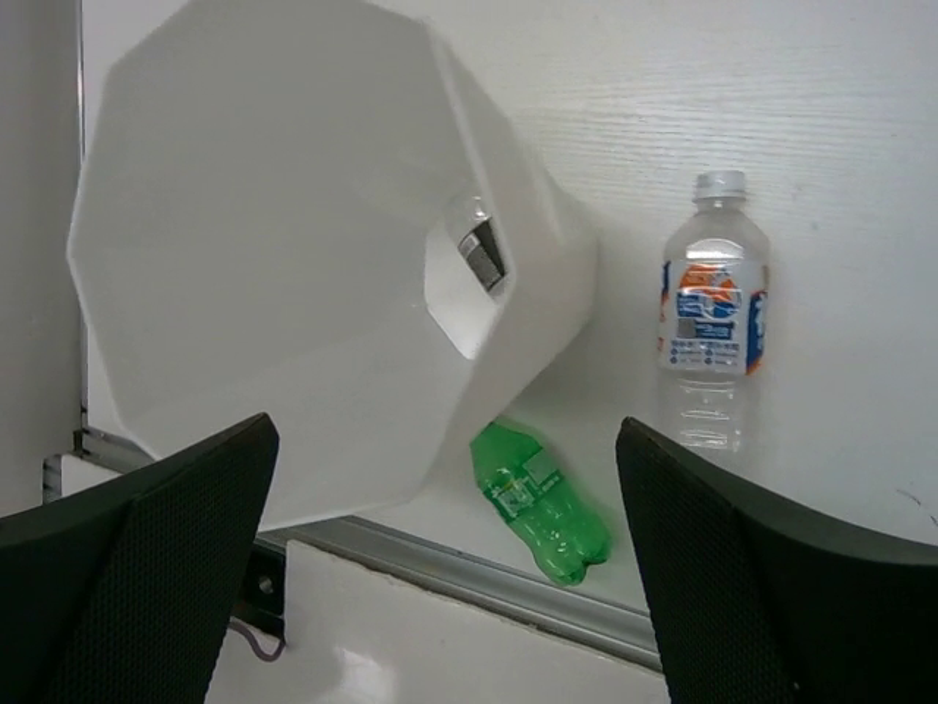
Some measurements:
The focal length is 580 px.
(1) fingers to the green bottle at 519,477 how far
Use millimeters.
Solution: 305 mm
